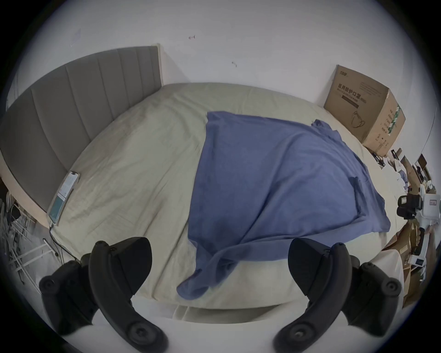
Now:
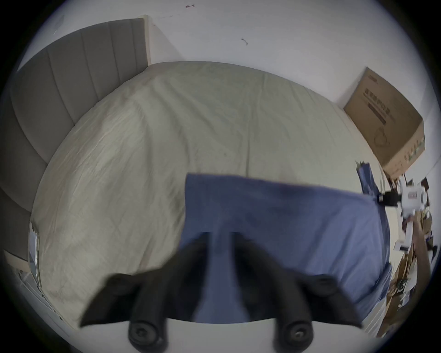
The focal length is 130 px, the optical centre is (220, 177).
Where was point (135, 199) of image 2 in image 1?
[179, 138]
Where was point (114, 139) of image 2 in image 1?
[158, 120]
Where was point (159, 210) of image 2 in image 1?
[193, 140]
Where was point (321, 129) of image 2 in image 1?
[290, 115]
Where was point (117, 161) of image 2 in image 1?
[164, 127]
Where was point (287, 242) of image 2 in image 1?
[261, 152]
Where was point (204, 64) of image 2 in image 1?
[206, 84]
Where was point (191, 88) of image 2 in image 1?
[200, 98]
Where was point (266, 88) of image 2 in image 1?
[250, 97]
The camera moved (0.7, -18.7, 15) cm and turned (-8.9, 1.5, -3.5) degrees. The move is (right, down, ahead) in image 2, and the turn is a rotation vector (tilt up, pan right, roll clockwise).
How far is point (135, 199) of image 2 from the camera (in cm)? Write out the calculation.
In image 1: (179, 138)
Lens distortion: too large to triangulate
Estimated depth ~ 15.2 cm
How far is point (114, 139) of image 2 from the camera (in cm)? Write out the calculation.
In image 1: (158, 120)
Lens distortion: too large to triangulate
Estimated depth ~ 19.9 cm
